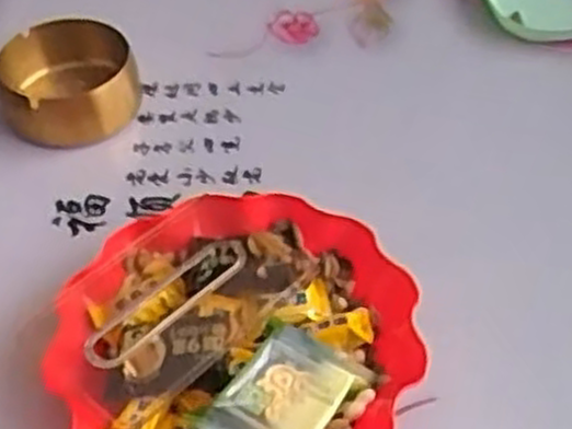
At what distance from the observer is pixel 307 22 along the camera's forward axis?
2.768 ft

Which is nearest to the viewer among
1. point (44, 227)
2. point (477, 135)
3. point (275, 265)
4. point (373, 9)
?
point (275, 265)

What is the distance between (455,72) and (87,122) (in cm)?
33.2

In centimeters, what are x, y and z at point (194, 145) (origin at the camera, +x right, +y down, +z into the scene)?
(-7.7, -5.9, 74.0)

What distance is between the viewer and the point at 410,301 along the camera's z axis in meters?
0.578

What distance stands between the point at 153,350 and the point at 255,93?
0.305 m

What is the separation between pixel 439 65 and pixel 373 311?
30.4 cm

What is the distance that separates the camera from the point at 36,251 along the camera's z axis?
0.674 m

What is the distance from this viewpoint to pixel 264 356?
550 mm

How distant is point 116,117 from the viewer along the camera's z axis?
2.464 feet

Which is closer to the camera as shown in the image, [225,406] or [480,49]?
[225,406]

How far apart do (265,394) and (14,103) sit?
1.155ft

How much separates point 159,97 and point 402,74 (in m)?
0.224

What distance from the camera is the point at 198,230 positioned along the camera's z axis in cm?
61.4

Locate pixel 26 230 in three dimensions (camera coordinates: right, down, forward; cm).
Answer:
(-20.0, 1.2, 68.7)

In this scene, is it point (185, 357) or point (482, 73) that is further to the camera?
point (482, 73)

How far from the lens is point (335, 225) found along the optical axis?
62.4 cm

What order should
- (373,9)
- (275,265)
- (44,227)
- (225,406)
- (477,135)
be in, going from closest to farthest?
(225,406) < (275,265) < (44,227) < (477,135) < (373,9)

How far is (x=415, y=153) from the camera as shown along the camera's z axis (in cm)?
76.9

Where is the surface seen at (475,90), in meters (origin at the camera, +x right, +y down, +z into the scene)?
(0.172, -0.113, 0.786)

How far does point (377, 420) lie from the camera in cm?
54.0

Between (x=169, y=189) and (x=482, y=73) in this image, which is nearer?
(x=169, y=189)

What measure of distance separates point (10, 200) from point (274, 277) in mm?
237
